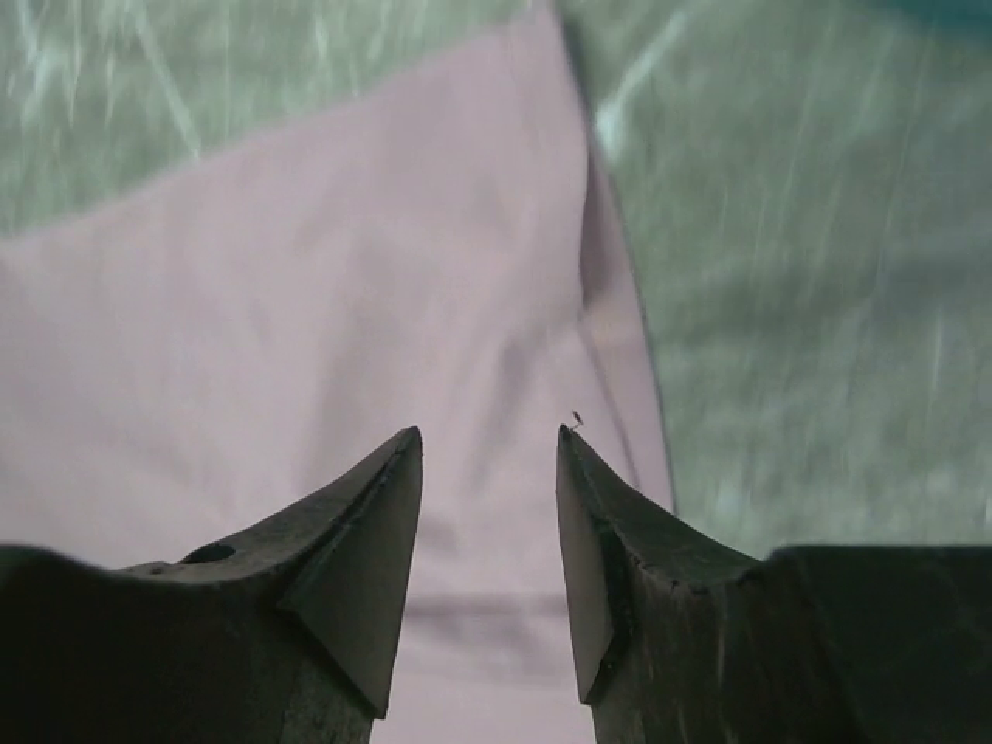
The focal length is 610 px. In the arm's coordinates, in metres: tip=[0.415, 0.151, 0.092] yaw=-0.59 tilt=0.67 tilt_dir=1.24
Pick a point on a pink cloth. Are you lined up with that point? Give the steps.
Pink cloth: at (400, 259)
Where the gripper would land if it went straight down: (539, 369)
Offset right in the image ≈ -0.053 m
Offset up in the image ≈ 0.040 m
Image right, in the arm's axes = (cos(yaw), sin(yaw)) = (cos(-0.59), sin(-0.59)) = (0.831, -0.556)
Image up, in the arm's axes = (-sin(yaw), cos(yaw)) = (0.556, 0.831)
Move = offset right × image right + offset up × image up = -0.053 × (0.831, -0.556) + 0.040 × (0.556, 0.831) = (-0.022, 0.063) m
New position = tip + move = (0.415, 0.151) + (-0.022, 0.063) = (0.393, 0.214) m
Distance to move = √((-0.022)² + 0.063²) = 0.067 m
Lined up (within 0.02 m)? 0.067 ≥ 0.02, so no
